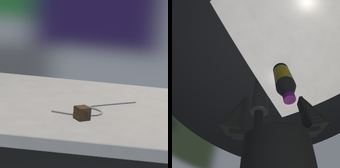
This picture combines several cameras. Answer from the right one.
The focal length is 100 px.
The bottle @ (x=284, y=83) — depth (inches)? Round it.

9 in

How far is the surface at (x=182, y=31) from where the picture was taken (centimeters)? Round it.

101 cm

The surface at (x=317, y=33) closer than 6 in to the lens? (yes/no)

No

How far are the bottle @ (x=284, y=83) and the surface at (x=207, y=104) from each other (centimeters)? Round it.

200 cm

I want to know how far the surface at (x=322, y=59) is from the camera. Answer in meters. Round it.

0.29 m

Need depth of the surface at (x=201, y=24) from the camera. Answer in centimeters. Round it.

97 cm

